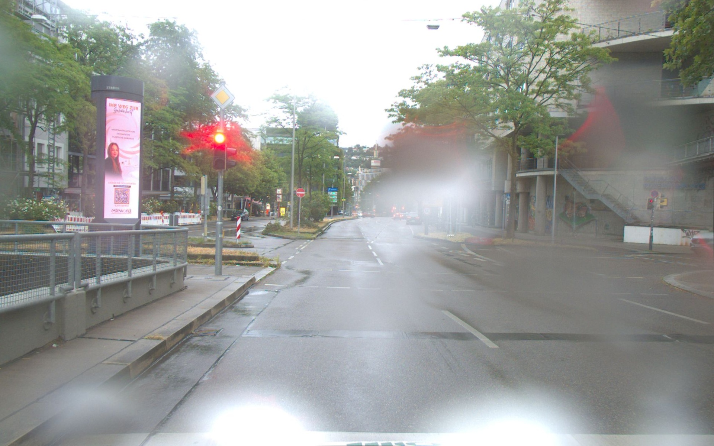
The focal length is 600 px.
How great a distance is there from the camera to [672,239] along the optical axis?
37.3m

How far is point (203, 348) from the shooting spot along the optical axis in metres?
7.16

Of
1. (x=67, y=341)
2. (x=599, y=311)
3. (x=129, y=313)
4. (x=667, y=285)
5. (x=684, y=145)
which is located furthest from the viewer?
(x=684, y=145)

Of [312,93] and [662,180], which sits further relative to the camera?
[312,93]

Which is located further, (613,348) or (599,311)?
(599,311)

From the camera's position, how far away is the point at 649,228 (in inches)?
1500

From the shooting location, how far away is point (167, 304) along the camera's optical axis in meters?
9.22

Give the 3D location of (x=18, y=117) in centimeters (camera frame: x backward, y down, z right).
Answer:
(-3574, -577, -2049)

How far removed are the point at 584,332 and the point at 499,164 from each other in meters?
60.3

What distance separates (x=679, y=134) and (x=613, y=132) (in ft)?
24.8

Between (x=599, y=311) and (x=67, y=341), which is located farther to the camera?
(x=599, y=311)

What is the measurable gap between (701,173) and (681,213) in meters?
2.70

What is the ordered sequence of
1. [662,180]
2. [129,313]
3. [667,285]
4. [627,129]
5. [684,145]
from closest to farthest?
1. [129,313]
2. [667,285]
3. [662,180]
4. [684,145]
5. [627,129]

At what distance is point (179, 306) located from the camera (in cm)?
909

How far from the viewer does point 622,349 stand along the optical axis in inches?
289

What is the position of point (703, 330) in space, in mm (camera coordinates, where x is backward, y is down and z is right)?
(-8725, 1535, 4955)

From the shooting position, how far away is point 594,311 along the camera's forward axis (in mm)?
10393

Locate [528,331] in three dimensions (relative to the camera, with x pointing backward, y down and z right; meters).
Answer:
(-8.31, 1.48, 2.30)

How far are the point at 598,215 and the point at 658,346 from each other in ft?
125

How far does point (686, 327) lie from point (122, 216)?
14.7 m

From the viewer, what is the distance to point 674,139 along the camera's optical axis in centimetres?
4510

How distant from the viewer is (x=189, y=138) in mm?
62763

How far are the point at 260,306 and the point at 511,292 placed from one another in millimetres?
5607
